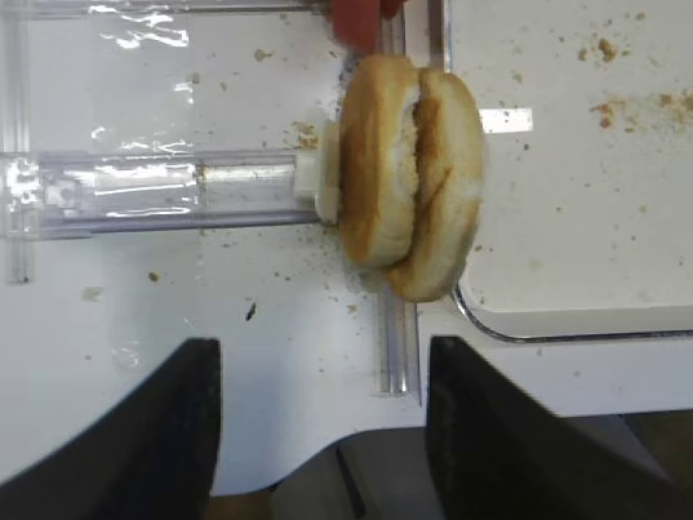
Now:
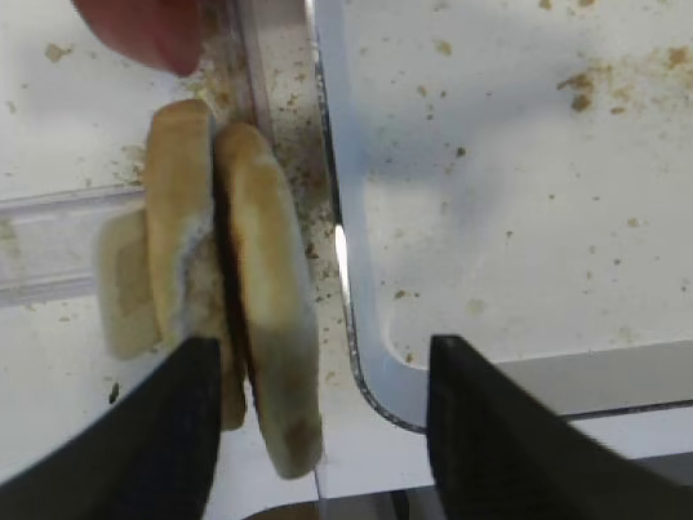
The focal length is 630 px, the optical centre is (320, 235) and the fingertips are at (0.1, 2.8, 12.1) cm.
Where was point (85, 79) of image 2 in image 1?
[277, 74]
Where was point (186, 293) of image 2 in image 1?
[402, 132]
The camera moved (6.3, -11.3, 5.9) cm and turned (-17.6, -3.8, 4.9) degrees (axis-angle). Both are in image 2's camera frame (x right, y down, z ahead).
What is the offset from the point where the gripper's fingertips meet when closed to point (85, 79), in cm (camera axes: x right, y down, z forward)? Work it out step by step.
Match in image 1: (277, 74)
Lens distortion: small
Corrected for the turn = (277, 74) rotated by (17.6, 3.8, -4.9) degrees = (292, -153)
Disparity in y = -153 - 79 = -232 px
Pixels from centre = -153 - 235 = -388 px
Depth = (focal length * move down - pixels from centre * move ahead) / disparity = (630 * (-11.3) - (-388) * 5.9) / (-232) = (-7119 - (-2289.2)) / (-232) = -4829.8 / (-232) = 20.8 cm
Right of the camera = (x - centre x) * depth / focal length = (85 - 320) * 20.8 / 630 = -7.8 cm
Down from the camera = (y - centre y) * depth / focal length = (79 - 235) * 20.8 / 630 = -5.2 cm
From the fingertips = (right, down, depth) - fingertips = (-7.8, -5.2, 20.8) - (0.1, 2.8, 12.1) = (-7.9, -8.0, 8.7) cm
If I closed now, would that point be between the fingertips? no
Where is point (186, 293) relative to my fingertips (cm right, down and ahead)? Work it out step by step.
Match in image 1: (402, 132)
Lens distortion: small
Corrected for the turn = (402, 132) rotated by (17.6, 3.8, -4.9) degrees = (437, -97)
Disparity in y = -97 - 293 = -390 px
Pixels from centre = -97 - 235 = -332 px
Depth = (focal length * move down - pixels from centre * move ahead) / disparity = (630 * (-11.3) - (-332) * 5.9) / (-390) = (-7119 - (-1958.8)) / (-390) = -5160.2 / (-390) = 13.2 cm
Right of the camera = (x - centre x) * depth / focal length = (186 - 320) * 13.2 / 630 = -2.8 cm
Down from the camera = (y - centre y) * depth / focal length = (293 - 235) * 13.2 / 630 = 1.2 cm
From the fingertips = (right, down, depth) - fingertips = (-2.8, 1.2, 13.2) - (0.1, 2.8, 12.1) = (-2.9, -1.6, 1.1) cm
If I closed now, would that point be between the fingertips? no
